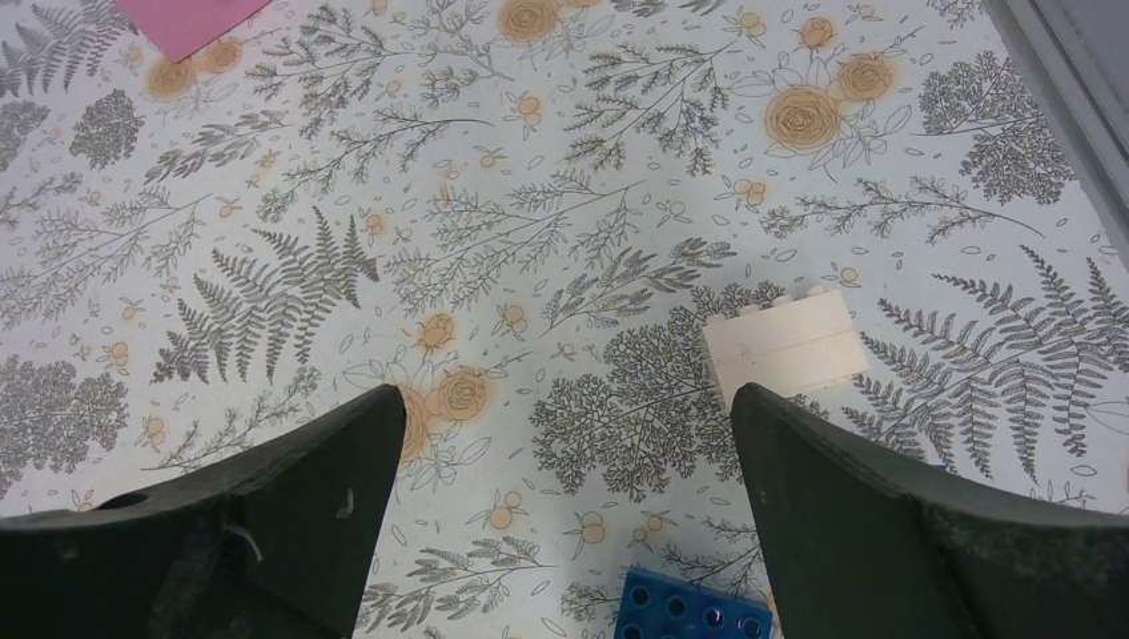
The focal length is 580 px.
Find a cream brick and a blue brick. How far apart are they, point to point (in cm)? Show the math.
Cream brick: pixel (786, 342), depth ≈ 25.6 cm
Blue brick: pixel (691, 613), depth ≈ 24.9 cm
Difference in the image plane ≈ 12.5 cm
Depth difference = 25.6 - 24.9 = 0.7 cm
Straight-line distance = √(difference in the image plane² + depth difference²) = √(12.5² + 0.7²) = 12.5 cm
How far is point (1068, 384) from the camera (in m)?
0.260
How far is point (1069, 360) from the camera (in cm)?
26.3
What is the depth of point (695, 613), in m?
0.249
